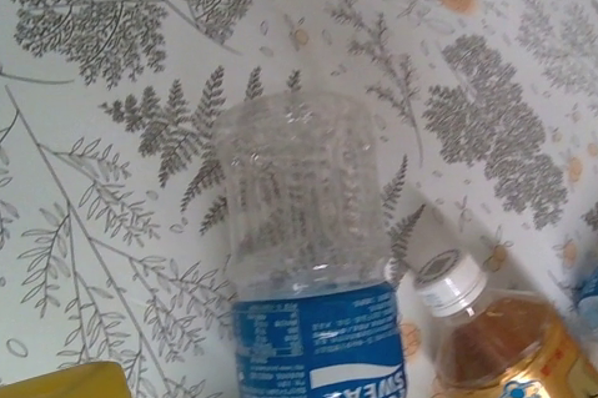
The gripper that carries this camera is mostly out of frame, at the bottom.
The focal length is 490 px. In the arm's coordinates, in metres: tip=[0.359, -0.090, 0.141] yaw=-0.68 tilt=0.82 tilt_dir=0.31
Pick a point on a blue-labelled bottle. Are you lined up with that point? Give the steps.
Blue-labelled bottle: at (312, 336)
Going straight down, the gripper lands at: (244, 351)
Error right in the picture ≈ 0.017 m
Error up in the picture ≈ 0.005 m
Picture right, in the arm's axes = (cos(yaw), sin(yaw)) = (cos(-0.68), sin(-0.68)) = (0.778, -0.629)
Picture up, in the arm's axes = (-sin(yaw), cos(yaw)) = (0.629, 0.778)
Move = error right · picture right + error up · picture up = 0.017 · (0.778, -0.629) + 0.005 · (0.629, 0.778) = (0.016, -0.007) m
Target = tip + move = (0.359, -0.090) + (0.016, -0.007) = (0.375, -0.097) m
Length of the move = √(0.016² + (-0.007)²) = 0.017 m
Lined up (within 0.02 m)? 0.017 < 0.02, so yes
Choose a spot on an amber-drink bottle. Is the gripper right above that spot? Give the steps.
Amber-drink bottle: at (512, 373)
Going straight down, the gripper lands at: (244, 351)
Error right in the picture ≈ 0.108 m
Error up in the picture ≈ -0.014 m
Picture right, in the arm's axes = (cos(yaw), sin(yaw)) = (cos(-0.68), sin(-0.68)) = (0.778, -0.629)
Picture up, in the arm's axes = (-sin(yaw), cos(yaw)) = (0.629, 0.778)
Move = error right · picture right + error up · picture up = 0.108 · (0.778, -0.629) + (-0.014) · (0.629, 0.778) = (0.075, -0.079) m
Target = tip + move = (0.359, -0.090) + (0.075, -0.079) = (0.434, -0.169) m
Length of the move = √(0.075² + (-0.079)²) = 0.109 m
Lined up (within 0.02 m)? 0.109 ≥ 0.02, so no
